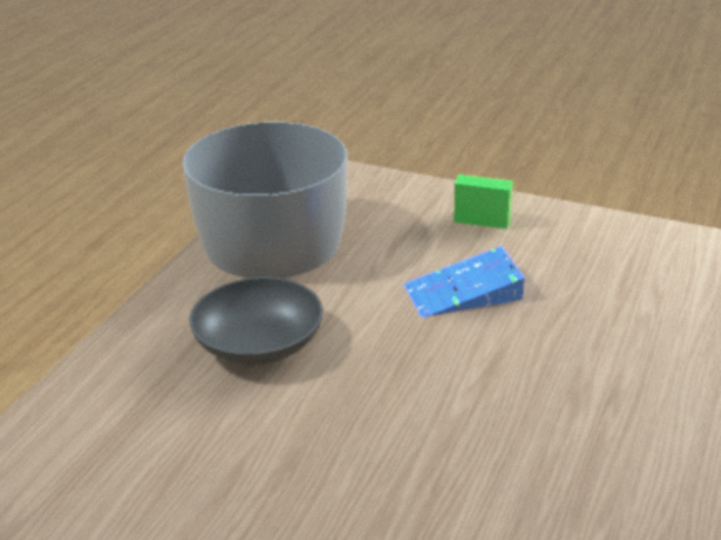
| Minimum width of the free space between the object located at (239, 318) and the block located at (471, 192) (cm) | 23.6 |
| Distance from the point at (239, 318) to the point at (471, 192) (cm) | 30.6 |
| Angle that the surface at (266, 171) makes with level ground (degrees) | 84 |
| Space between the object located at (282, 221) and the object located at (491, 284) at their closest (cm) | 9.0 |
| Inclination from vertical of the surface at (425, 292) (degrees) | 76 |
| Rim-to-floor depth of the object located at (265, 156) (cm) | 9.9 |
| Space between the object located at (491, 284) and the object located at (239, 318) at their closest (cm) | 10.3 |
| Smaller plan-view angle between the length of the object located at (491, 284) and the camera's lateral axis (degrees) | 15 |
